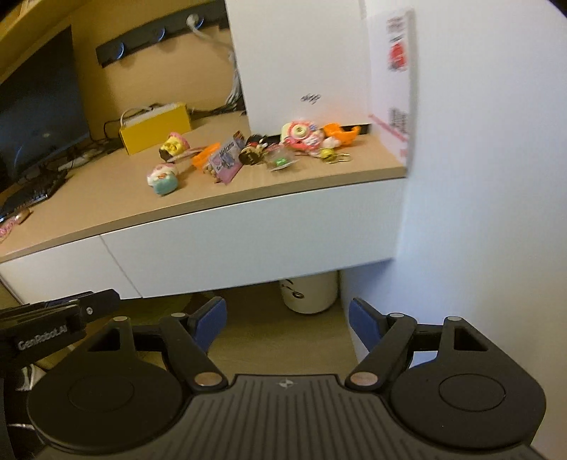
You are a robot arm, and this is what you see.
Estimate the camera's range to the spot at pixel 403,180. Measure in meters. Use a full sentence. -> Measured from the camera, the spot at pixel 403,180 is 0.343 m away.
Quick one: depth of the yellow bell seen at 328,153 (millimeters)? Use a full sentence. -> Seen from the camera, the yellow bell seen at 328,153 lies at a depth of 356 mm.
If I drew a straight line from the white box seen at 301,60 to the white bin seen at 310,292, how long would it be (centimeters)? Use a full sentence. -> The distance of the white box seen at 301,60 from the white bin seen at 310,292 is about 83.5 cm.
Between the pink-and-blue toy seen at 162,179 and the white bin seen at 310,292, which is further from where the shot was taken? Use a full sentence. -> Of the two, the white bin seen at 310,292 and the pink-and-blue toy seen at 162,179, the farther is the white bin.
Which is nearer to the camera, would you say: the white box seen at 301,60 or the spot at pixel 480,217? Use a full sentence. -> Of the white box seen at 301,60 and the spot at pixel 480,217, nearest the camera position is the spot at pixel 480,217.
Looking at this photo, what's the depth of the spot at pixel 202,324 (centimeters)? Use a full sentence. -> The range from the camera to the spot at pixel 202,324 is 9.5 cm.
